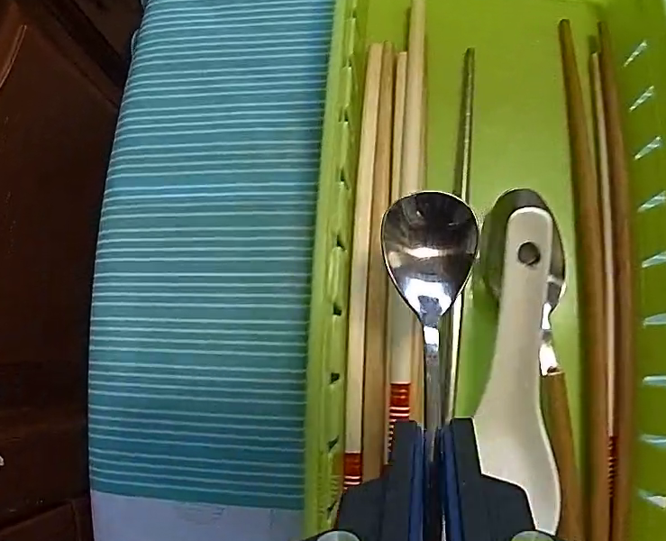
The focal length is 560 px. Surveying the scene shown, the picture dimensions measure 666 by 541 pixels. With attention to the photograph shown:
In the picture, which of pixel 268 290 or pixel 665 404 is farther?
pixel 268 290

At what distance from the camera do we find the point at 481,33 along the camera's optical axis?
7.97 inches

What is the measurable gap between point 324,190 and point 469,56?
9.6cm

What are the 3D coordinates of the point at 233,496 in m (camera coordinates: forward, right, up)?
(0.186, -0.038, -0.080)

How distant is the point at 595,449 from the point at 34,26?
39.6cm

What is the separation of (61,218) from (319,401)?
0.30 metres

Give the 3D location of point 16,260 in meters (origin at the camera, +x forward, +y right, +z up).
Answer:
(0.312, -0.202, 0.009)

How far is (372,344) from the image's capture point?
0.18 meters

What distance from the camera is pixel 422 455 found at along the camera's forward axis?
0.11 metres

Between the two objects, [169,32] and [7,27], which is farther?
[7,27]

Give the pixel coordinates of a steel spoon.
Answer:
[429,265]

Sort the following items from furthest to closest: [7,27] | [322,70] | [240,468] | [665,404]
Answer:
[7,27]
[322,70]
[240,468]
[665,404]

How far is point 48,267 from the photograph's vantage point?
13.66 inches

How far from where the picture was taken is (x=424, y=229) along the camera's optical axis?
0.14 meters

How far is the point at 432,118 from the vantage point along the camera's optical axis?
0.651 feet

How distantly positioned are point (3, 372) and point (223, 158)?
0.21 m

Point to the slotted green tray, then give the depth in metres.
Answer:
(659,265), 0.159 metres

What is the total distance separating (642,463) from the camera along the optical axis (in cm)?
15.8

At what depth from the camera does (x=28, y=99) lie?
0.31 metres
